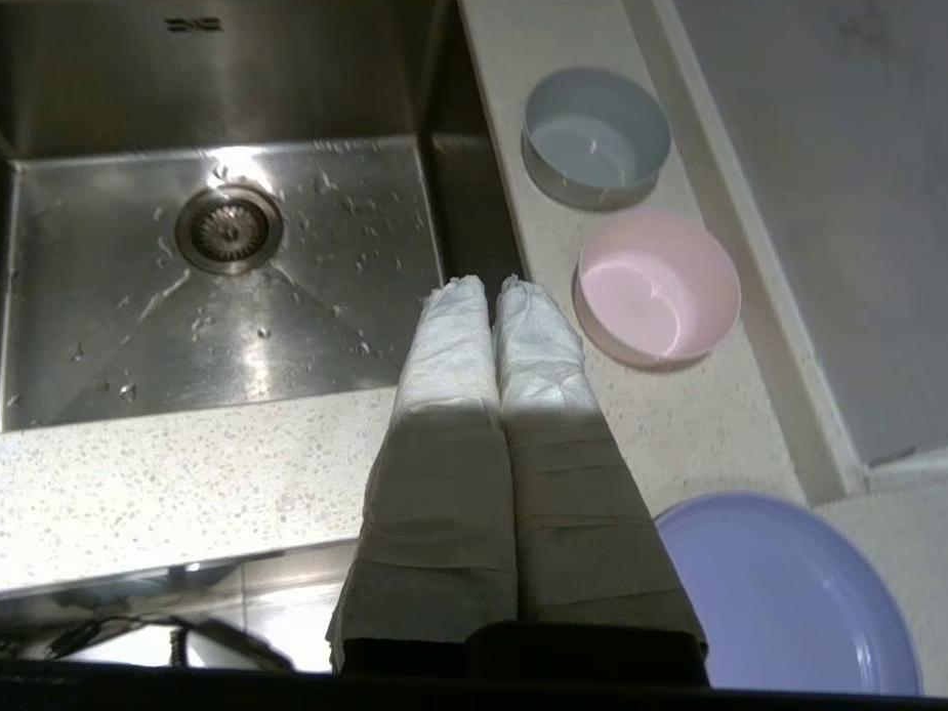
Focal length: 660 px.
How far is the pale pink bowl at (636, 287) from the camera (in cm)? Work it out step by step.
Real size ≈ 11.9 cm
Edge pixels: (576, 287), (740, 287)
Apparent size = 740 − 576 = 164 px
Distance from the camera = focal length × real size / apparent size = 660 × 11.9 / 164 = 47.9 cm
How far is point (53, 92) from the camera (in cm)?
66.3
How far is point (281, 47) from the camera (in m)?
0.657
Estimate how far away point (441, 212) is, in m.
0.744
